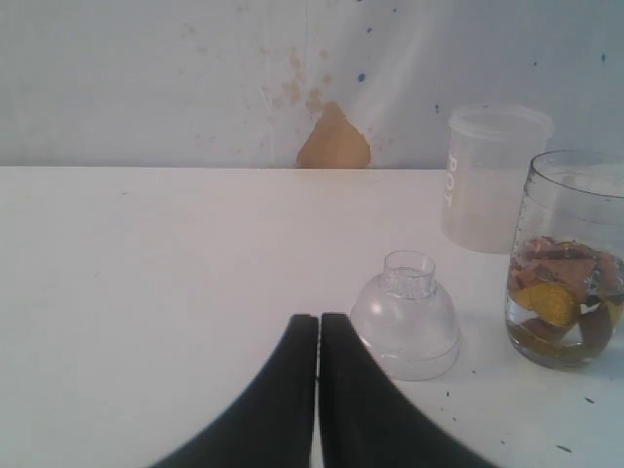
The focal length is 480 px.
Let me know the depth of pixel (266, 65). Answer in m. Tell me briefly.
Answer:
The camera sees pixel (266, 65) at a depth of 0.677 m.
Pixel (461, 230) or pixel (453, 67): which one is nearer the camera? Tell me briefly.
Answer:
Of pixel (461, 230) and pixel (453, 67), the camera is closer to pixel (461, 230).
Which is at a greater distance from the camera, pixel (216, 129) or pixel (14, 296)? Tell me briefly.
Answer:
Of the pair pixel (216, 129) and pixel (14, 296), the one farther out is pixel (216, 129).
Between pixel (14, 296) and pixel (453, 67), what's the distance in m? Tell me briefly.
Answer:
Straight-line distance, pixel (14, 296) to pixel (453, 67): 0.603 m.
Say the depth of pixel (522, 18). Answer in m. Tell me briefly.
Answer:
The range from the camera to pixel (522, 18) is 0.651 m.
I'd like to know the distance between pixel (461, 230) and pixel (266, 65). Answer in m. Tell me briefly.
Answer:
The vector from pixel (461, 230) to pixel (266, 65) has a length of 0.352 m.
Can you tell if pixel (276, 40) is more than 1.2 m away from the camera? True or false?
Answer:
false
